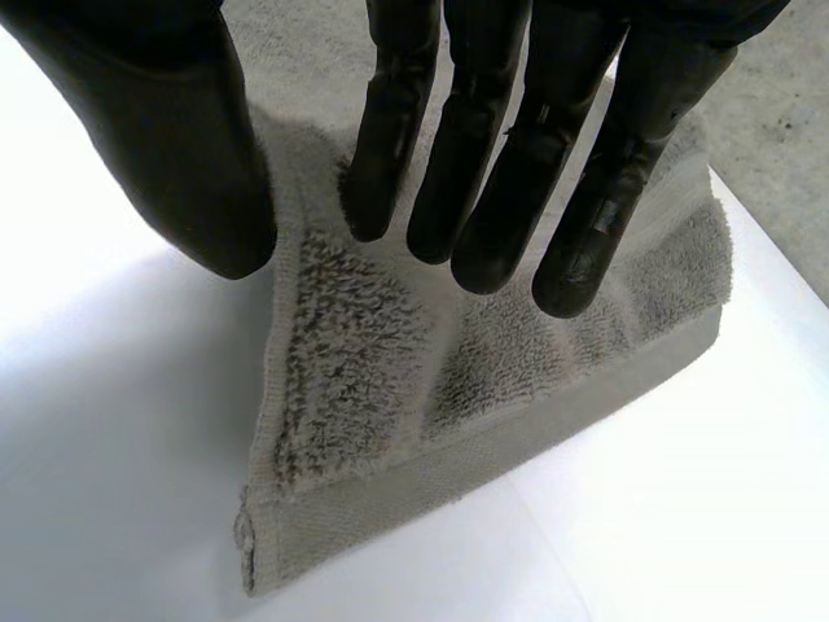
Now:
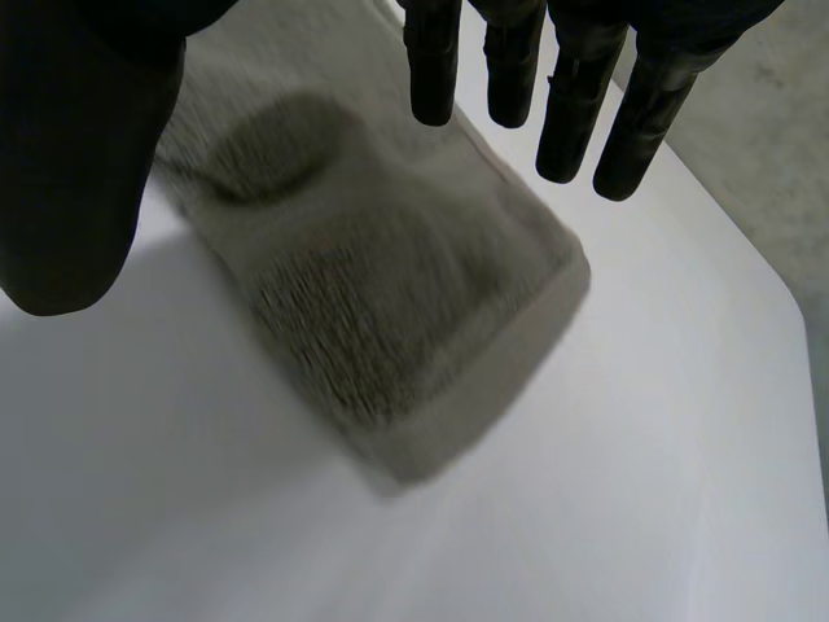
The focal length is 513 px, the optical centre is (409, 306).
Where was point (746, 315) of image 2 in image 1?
out of view
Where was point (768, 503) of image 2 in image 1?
out of view
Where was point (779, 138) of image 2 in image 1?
out of view
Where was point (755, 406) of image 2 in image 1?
out of view
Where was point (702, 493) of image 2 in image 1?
out of view
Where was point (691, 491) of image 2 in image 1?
out of view
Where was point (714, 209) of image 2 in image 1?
out of view
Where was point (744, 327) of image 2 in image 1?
out of view
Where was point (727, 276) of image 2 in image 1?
out of view
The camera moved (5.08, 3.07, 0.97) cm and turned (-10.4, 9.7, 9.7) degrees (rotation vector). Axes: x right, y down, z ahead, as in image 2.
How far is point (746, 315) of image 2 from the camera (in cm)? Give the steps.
Same point in image 1: out of view, so can't triangulate
Depth by eye ≈ 44.6 cm
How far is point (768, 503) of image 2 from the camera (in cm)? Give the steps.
Same point in image 1: out of view, so can't triangulate
Depth by eye ≈ 31.2 cm
